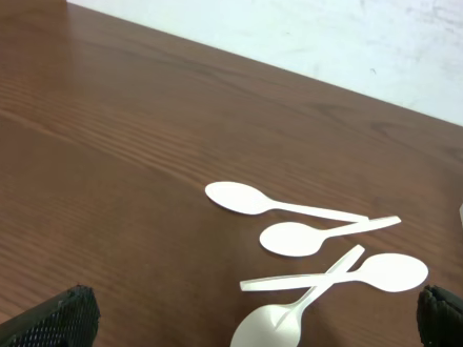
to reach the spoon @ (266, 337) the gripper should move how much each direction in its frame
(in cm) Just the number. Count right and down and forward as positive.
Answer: 1.0, 12.5, 9.3
